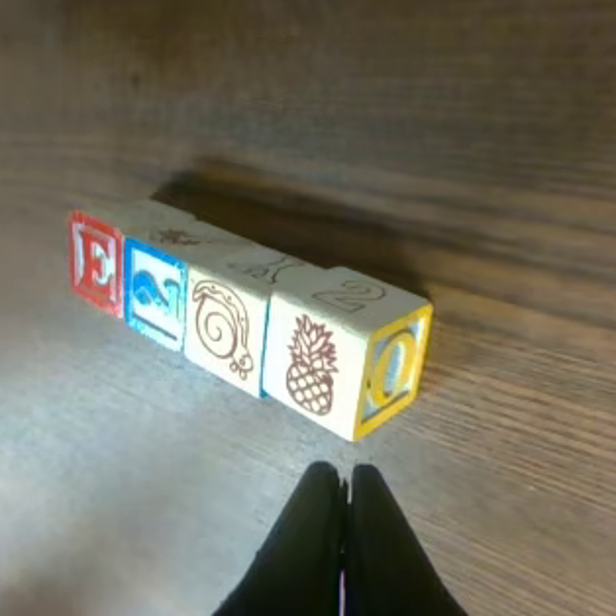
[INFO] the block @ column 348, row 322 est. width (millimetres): 41
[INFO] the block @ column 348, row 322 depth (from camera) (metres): 0.148
